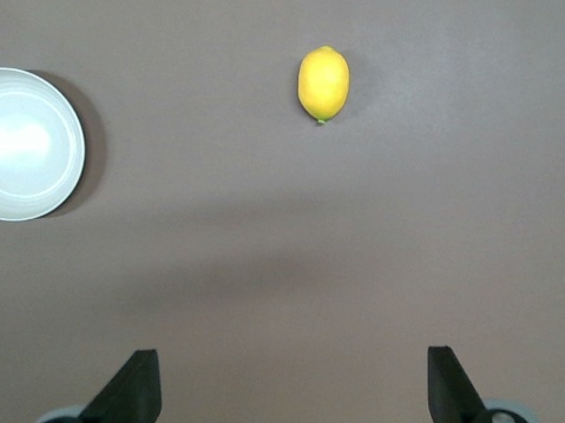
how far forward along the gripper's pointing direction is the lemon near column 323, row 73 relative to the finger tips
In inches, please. 15.5 inches
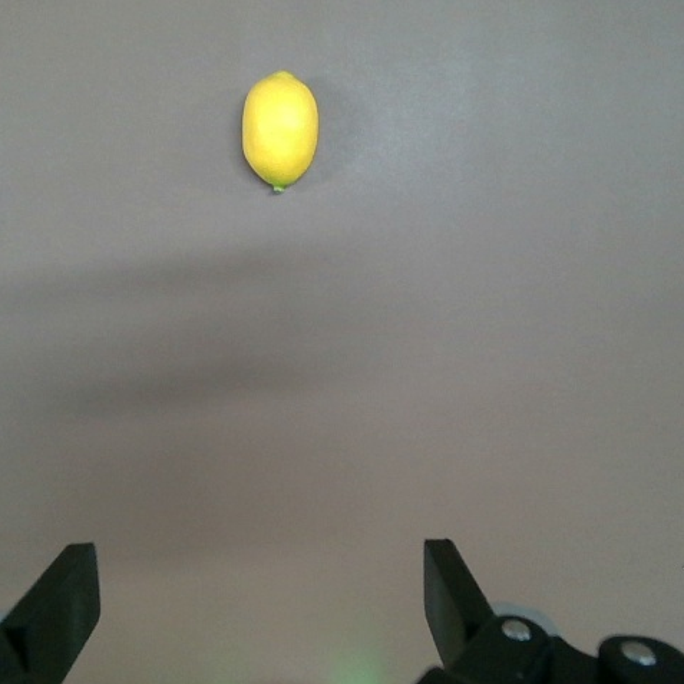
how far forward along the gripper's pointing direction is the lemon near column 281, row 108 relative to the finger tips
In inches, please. 11.4 inches
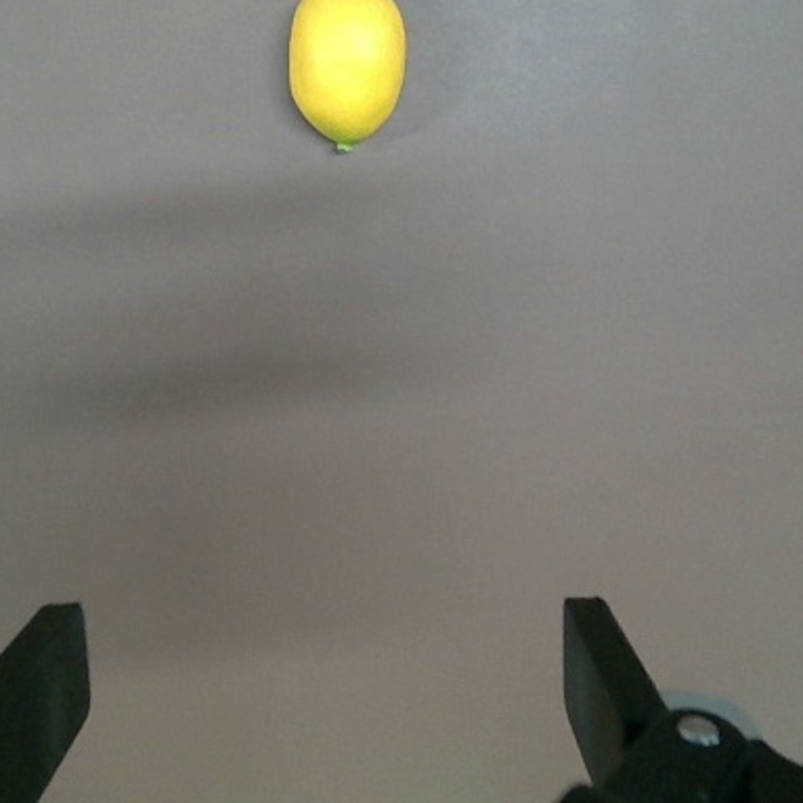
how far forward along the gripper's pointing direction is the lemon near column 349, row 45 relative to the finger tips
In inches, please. 10.5 inches
